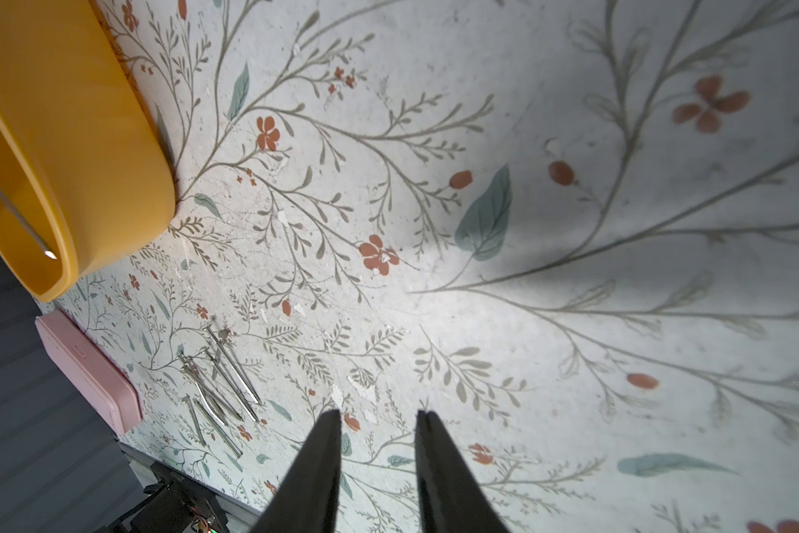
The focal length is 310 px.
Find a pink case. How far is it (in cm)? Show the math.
Position in the image: (98, 380)
Endpoints: (42, 316), (137, 423)
Apparent span = √((137 - 42)² + (423 - 316)²) = 143 px
True span ≈ 20.3 cm
Depth = focal length × true span / apparent span = 310 × 20.3 / 143 = 44.0 cm
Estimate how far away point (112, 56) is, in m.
0.18
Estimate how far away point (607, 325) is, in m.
0.10
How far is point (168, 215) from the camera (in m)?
0.20
